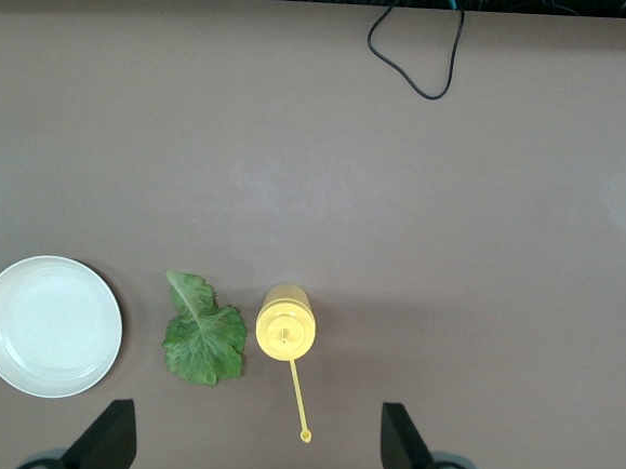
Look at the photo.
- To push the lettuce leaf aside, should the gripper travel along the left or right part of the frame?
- Left.
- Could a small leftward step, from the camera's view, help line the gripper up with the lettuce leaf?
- Yes.
